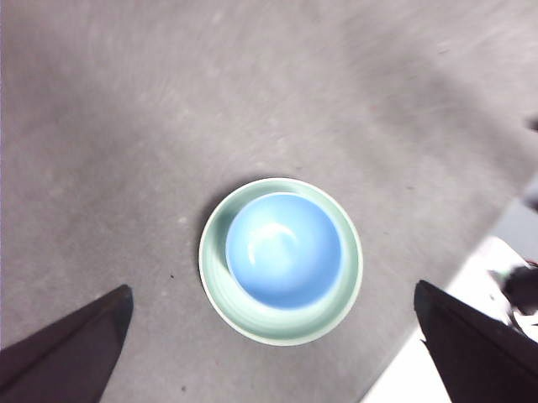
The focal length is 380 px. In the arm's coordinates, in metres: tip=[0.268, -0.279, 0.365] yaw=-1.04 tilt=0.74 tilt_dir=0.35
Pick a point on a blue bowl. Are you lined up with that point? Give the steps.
Blue bowl: pixel (283, 248)
Spot straight below the gripper: (227, 334)
Offset right in the image ≈ 0.065 m
Offset up in the image ≈ 0.101 m
Image right, in the arm's axes = (cos(yaw), sin(yaw)) = (cos(-1.04), sin(-1.04)) = (0.506, -0.862)
Image up, in the arm's axes = (-sin(yaw), cos(yaw)) = (0.862, 0.506)
Move = offset right × image right + offset up × image up = 0.065 × (0.506, -0.862) + 0.101 × (0.862, 0.506) = (0.120, -0.005) m
Goal = tip + move = (0.268, -0.279) + (0.120, -0.005) = (0.388, -0.284) m
Length of the move = √(0.120² + (-0.005)²) = 0.120 m
Lined up (within 0.02 m)? 0.120 ≥ 0.02, so no
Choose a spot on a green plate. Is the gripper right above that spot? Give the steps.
Green plate: pixel (216, 278)
Spot straight below the gripper: (227, 334)
Offset right in the image ≈ -0.016 m
Offset up in the image ≈ 0.062 m
Image right, in the arm's axes = (cos(yaw), sin(yaw)) = (cos(-1.04), sin(-1.04)) = (0.506, -0.862)
Image up, in the arm's axes = (-sin(yaw), cos(yaw)) = (0.862, 0.506)
Move = offset right × image right + offset up × image up = -0.016 × (0.506, -0.862) + 0.062 × (0.862, 0.506) = (0.045, 0.045) m
Goal = tip + move = (0.268, -0.279) + (0.045, 0.045) = (0.313, -0.234) m
Length of the move = √(0.045² + 0.045²) = 0.064 m
Lined up (within 0.02 m)? 0.064 ≥ 0.02, so no
